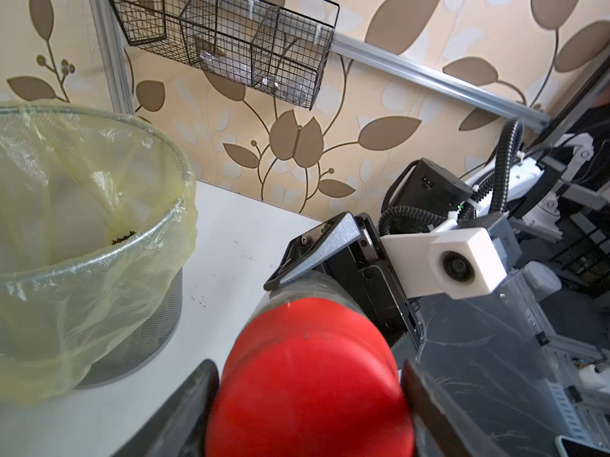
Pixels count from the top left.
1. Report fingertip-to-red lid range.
The red lid is 2.6 centimeters away.
